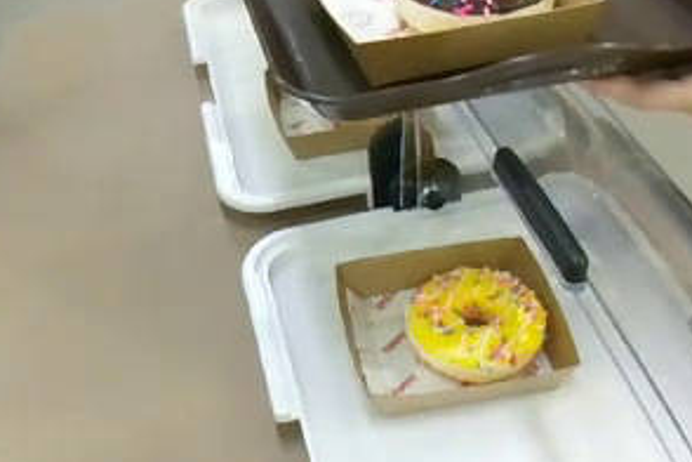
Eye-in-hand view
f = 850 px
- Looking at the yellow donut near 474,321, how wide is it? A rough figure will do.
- Close to 92 mm.
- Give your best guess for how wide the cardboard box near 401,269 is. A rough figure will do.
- roughly 149 mm
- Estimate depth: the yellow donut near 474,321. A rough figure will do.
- 567 mm from the camera.
